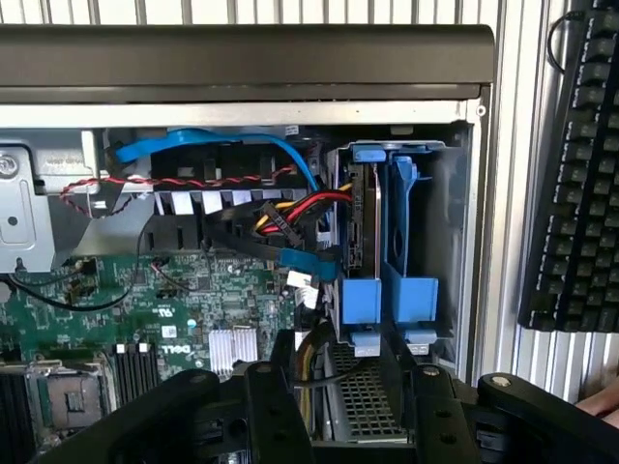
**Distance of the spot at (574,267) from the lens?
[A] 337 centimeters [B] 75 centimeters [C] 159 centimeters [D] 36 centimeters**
D

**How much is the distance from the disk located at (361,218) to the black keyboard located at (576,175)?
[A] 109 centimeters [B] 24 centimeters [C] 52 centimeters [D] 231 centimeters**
B

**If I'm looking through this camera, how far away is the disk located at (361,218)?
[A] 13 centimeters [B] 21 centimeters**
B

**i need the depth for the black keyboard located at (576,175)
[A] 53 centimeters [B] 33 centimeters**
B

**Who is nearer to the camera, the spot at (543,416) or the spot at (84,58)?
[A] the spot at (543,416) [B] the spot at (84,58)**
A

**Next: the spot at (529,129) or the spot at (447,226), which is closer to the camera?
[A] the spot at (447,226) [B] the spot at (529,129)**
A

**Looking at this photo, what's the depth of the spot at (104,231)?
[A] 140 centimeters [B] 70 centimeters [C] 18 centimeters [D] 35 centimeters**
D

